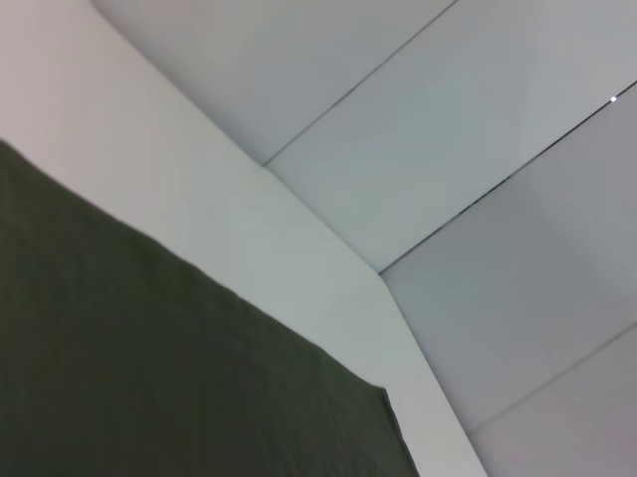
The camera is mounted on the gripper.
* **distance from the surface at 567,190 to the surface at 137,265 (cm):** 85.7
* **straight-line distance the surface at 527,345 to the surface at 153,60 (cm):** 72.1
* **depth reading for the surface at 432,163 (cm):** 109.1
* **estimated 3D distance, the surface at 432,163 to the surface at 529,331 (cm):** 33.3
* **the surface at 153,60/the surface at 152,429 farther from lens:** surface at 153,60
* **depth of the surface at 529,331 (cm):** 99.2
